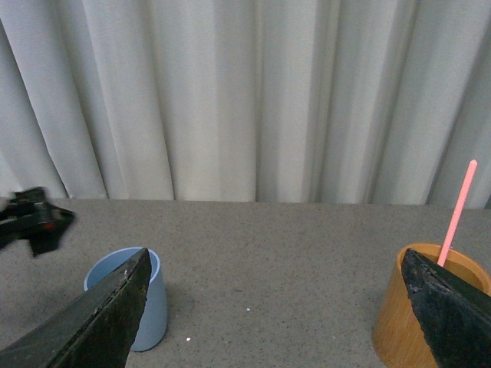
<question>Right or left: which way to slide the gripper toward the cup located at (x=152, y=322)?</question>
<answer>left</answer>
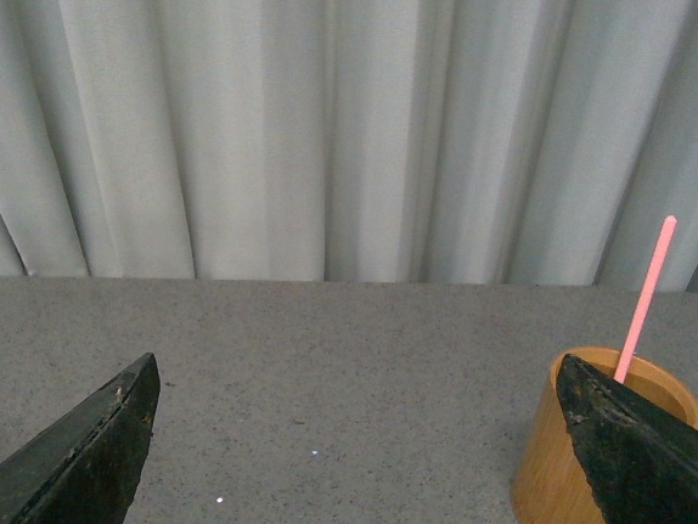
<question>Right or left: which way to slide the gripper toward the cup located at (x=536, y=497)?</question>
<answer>right</answer>
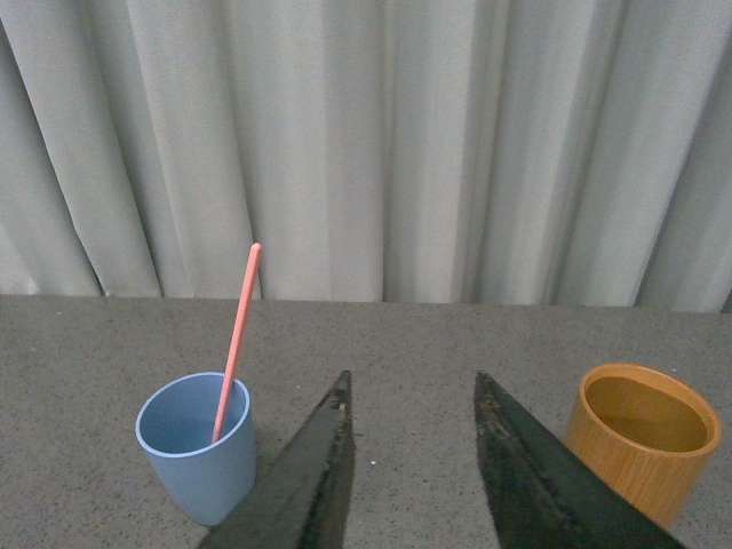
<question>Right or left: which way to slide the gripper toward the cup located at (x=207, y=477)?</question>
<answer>left</answer>
